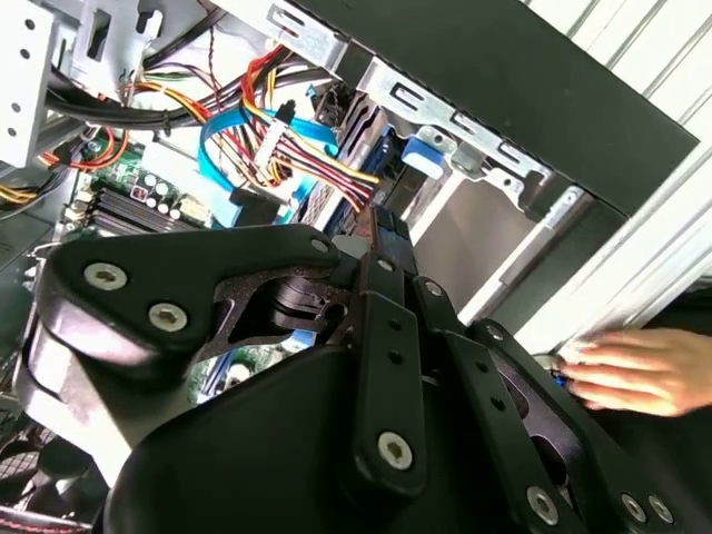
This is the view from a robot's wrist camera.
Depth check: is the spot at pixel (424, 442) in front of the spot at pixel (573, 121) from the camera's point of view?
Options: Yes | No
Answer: Yes
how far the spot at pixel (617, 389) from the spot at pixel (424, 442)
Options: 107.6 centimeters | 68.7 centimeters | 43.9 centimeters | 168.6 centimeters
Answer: 43.9 centimeters
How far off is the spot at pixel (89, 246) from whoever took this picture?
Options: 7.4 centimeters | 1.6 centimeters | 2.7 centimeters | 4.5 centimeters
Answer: 7.4 centimeters
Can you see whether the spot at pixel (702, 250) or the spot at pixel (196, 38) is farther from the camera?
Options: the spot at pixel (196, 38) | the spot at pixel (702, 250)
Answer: the spot at pixel (702, 250)
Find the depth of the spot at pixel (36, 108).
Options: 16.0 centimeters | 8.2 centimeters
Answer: 16.0 centimeters
